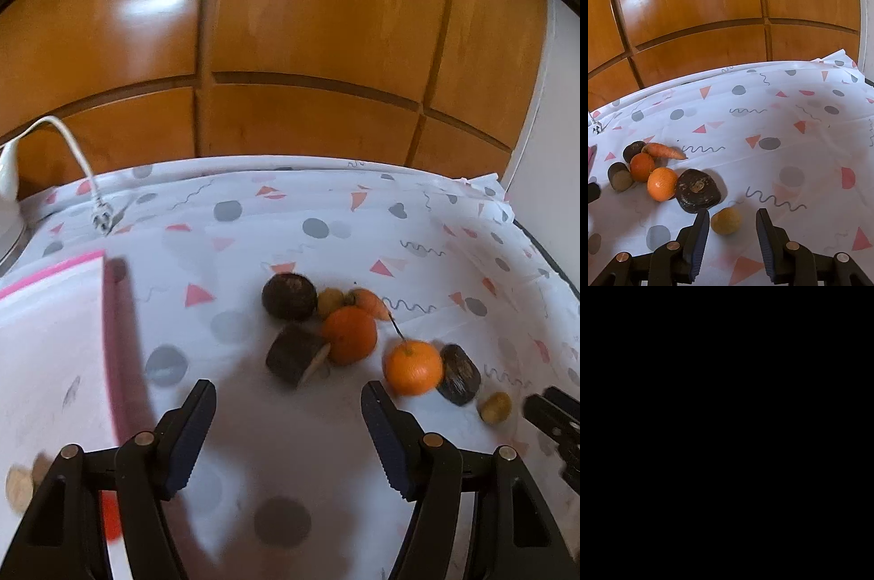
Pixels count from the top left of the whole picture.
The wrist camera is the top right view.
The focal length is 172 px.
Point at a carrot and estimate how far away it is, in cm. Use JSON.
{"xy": [664, 150], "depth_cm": 22.7}
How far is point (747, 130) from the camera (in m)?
0.266
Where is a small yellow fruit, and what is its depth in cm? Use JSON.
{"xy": [726, 220], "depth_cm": 15.1}
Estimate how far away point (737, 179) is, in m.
0.206
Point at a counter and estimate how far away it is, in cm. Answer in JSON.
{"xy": [820, 167], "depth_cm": 19.7}
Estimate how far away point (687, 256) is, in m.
0.071
